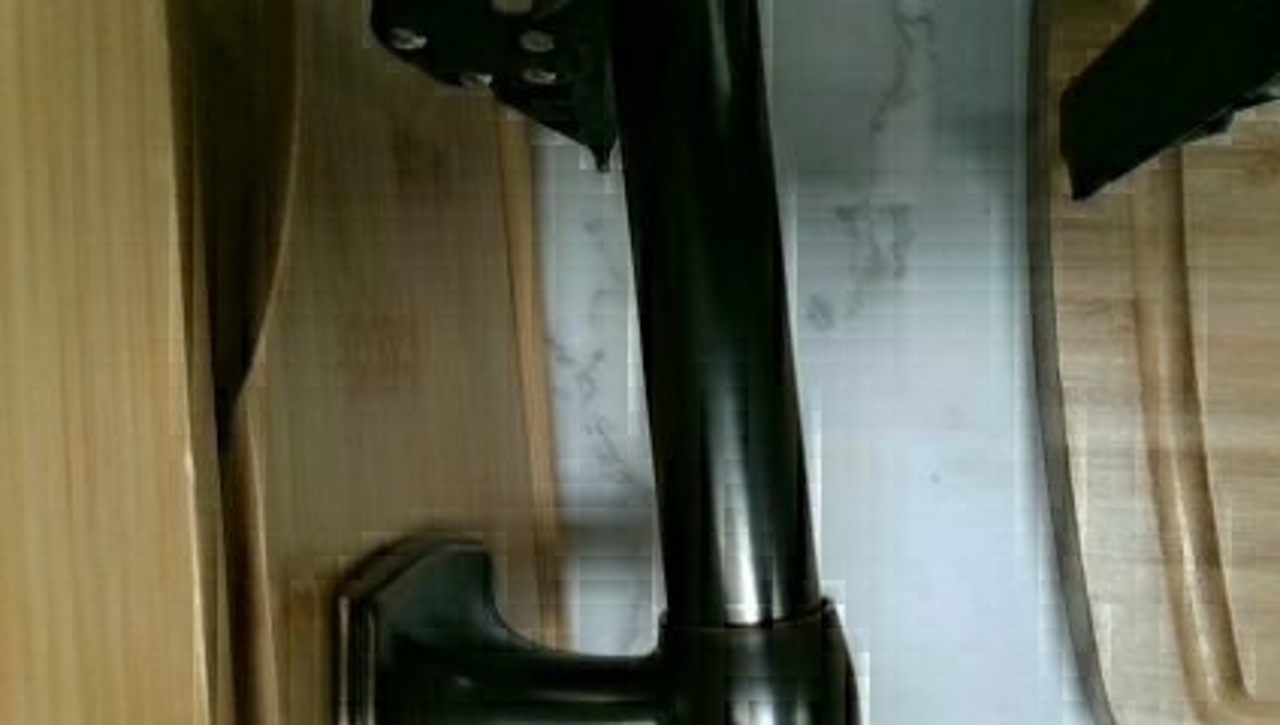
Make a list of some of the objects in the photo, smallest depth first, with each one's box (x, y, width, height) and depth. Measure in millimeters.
- light wooden board: [0, 0, 232, 725]; 93 mm
- wooden cutting board: [0, 0, 558, 725]; 109 mm
- light wooden board: [223, 0, 335, 725]; 140 mm
- wooden cutting board: [1029, 0, 251, 725]; 184 mm

